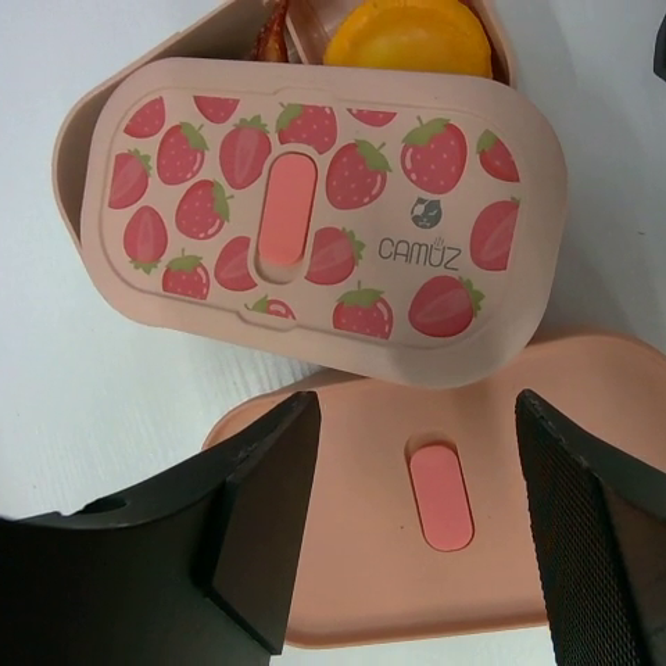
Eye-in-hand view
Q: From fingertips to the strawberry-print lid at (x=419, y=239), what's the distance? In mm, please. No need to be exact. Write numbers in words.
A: Fifty-seven millimetres
